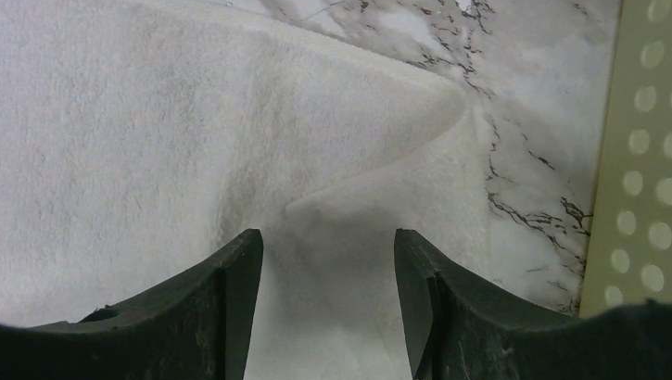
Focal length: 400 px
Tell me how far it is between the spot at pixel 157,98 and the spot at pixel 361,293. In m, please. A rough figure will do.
0.11 m
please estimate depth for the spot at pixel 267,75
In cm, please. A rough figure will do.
15 cm
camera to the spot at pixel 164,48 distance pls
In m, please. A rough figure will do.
0.15 m
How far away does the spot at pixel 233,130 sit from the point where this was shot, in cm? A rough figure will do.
15 cm
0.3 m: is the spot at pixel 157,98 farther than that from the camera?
no
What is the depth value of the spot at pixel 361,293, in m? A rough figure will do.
0.17 m
